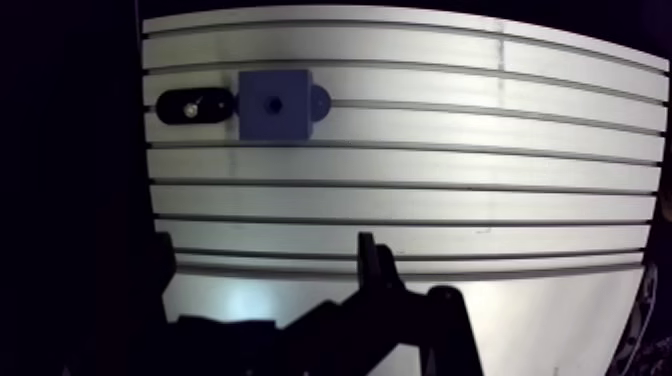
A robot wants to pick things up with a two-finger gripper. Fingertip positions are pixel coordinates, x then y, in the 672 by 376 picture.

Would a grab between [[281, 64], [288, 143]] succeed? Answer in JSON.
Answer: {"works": true}

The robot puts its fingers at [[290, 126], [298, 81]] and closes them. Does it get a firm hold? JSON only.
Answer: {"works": false, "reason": "too_narrow"}

